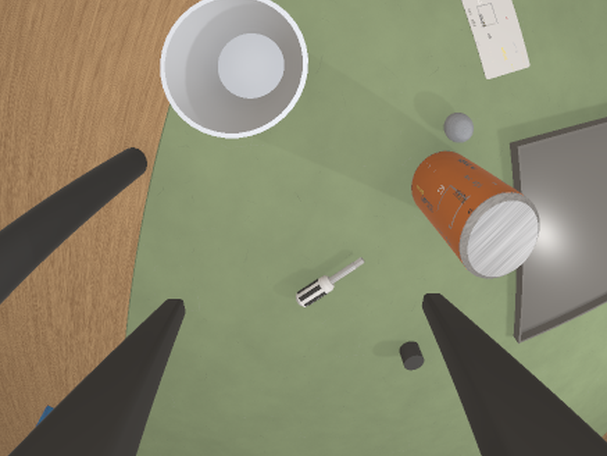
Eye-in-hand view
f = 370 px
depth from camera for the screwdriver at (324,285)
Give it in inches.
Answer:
around 14 inches
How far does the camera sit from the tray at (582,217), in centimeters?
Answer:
around 35 centimeters
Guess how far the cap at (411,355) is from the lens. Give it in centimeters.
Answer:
around 39 centimeters
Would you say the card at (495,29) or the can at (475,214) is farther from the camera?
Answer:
the card
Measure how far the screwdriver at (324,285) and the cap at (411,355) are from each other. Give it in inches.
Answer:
around 6 inches
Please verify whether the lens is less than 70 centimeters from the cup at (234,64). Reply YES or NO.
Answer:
YES
